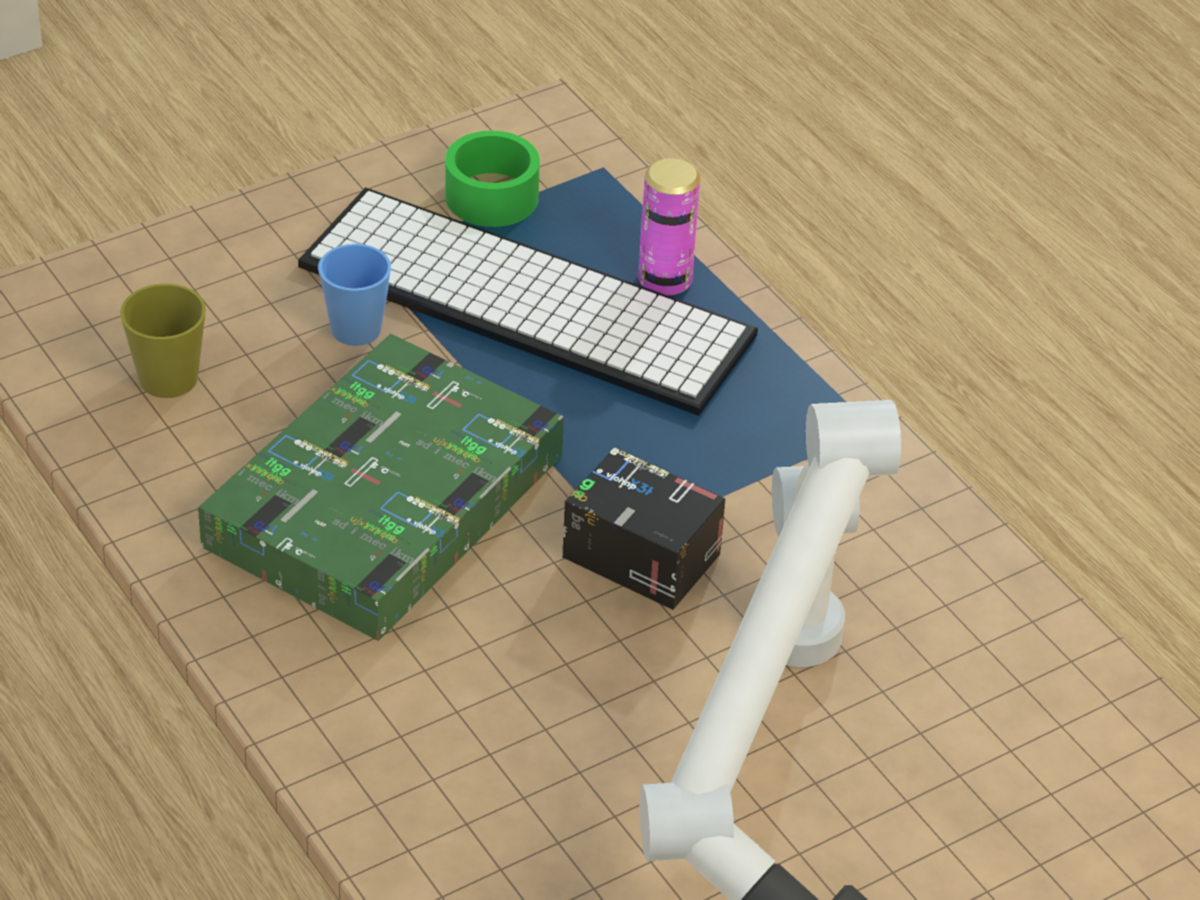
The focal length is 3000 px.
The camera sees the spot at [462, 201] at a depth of 3.0 m.
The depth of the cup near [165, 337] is 2.7 m.
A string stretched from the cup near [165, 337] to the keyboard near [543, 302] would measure 0.4 m.
